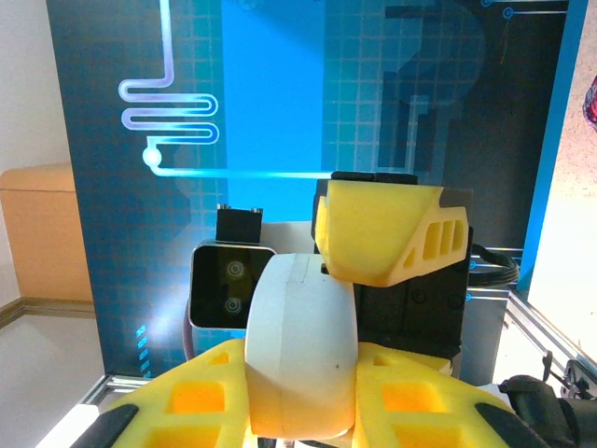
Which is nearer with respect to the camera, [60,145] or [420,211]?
[420,211]

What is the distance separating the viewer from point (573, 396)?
1.746 ft

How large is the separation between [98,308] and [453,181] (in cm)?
85.2

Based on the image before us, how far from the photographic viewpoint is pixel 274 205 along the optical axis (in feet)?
2.484

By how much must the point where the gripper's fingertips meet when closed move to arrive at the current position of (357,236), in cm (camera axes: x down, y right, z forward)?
(-3.2, 1.4, 0.3)

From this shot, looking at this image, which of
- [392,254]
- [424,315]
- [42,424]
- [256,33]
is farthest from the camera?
[42,424]

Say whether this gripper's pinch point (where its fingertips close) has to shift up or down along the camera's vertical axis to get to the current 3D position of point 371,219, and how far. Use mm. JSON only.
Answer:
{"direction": "up", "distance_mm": 37}

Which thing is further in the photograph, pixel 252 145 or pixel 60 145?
pixel 60 145

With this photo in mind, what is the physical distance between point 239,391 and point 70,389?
1.676m

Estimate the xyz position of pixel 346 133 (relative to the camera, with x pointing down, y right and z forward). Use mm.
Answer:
(-181, 90, 706)

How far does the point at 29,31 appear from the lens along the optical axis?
175.1 centimetres

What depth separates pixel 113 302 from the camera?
863 millimetres

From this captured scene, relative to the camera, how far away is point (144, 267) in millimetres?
827

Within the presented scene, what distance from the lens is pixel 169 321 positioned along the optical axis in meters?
0.860

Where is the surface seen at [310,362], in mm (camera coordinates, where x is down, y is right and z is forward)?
(28, 2, 75)

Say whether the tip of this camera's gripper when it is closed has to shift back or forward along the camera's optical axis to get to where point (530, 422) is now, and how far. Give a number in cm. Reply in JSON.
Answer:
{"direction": "forward", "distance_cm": 34.8}

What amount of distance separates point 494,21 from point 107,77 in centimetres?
73.1

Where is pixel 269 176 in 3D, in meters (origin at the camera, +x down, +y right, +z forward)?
(-0.103, -0.062, 0.742)

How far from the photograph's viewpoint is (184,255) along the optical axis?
0.808m

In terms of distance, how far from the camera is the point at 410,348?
0.495ft

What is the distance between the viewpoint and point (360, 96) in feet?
2.249

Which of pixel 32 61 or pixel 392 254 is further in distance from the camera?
pixel 32 61

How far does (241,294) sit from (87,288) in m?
1.989

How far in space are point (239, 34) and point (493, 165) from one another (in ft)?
1.782

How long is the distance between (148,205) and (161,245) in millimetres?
91

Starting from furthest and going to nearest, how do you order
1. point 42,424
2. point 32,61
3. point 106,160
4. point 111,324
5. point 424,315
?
point 32,61 > point 42,424 > point 111,324 > point 106,160 > point 424,315

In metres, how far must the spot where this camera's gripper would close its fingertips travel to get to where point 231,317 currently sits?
0.089
